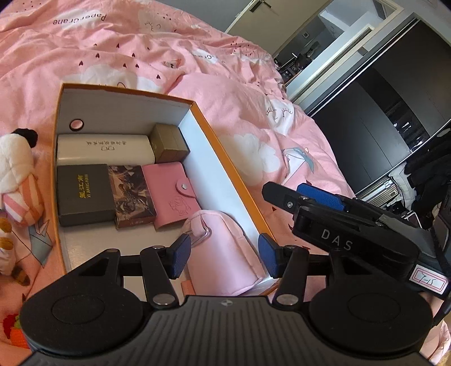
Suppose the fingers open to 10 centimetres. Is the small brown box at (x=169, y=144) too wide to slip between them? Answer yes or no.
No.
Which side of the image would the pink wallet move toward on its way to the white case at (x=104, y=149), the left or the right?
Left.
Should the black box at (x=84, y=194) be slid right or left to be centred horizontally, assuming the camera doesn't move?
Right.
